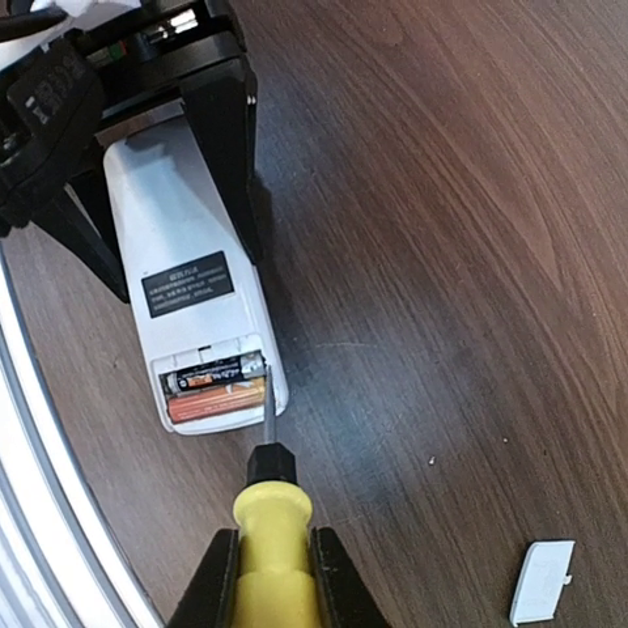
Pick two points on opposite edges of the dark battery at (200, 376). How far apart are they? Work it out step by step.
Real span ≈ 4.1 cm
Edge pixels: (165, 384), (263, 363)
Span in pixels = √((263 − 165)² + (384 − 363)²) = 100 px
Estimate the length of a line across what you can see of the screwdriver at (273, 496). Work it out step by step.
Real span ≈ 1.6 cm
Edge pixels: (238, 496), (308, 496)
Span in pixels = 308 − 238 = 70 px
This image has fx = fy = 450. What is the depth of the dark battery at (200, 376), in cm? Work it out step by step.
Distance from the camera = focal length × real span ÷ span in pixels = 450 × 4.1 ÷ 100 = 18.4 cm
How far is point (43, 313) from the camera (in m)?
0.21
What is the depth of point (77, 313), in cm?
20.7
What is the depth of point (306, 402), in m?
0.20
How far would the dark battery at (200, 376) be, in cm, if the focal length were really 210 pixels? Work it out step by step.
Distance from the camera = focal length × real span ÷ span in pixels = 210 × 4.1 ÷ 100 = 8.6 cm
